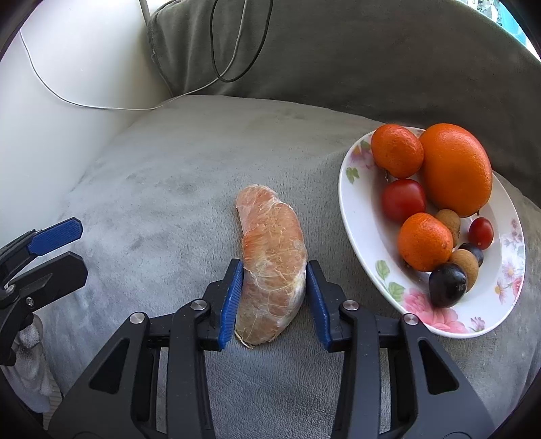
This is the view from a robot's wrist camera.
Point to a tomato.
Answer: (404, 199)
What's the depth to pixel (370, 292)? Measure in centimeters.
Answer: About 10.9 centimeters.
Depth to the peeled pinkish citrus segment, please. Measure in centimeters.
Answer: About 11.5 centimeters.
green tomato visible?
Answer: No.
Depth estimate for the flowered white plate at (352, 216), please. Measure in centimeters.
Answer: About 11.0 centimeters.
